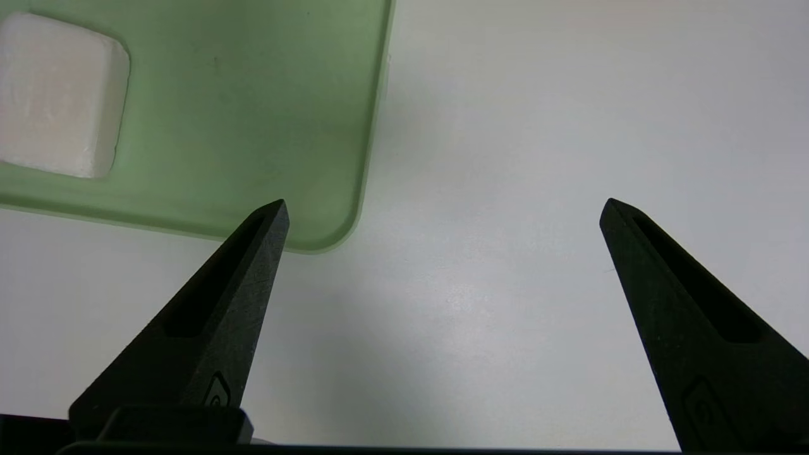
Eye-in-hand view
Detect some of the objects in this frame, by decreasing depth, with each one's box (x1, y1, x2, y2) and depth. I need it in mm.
green tray: [0, 0, 392, 252]; 271 mm
white soap bar: [0, 13, 129, 178]; 234 mm

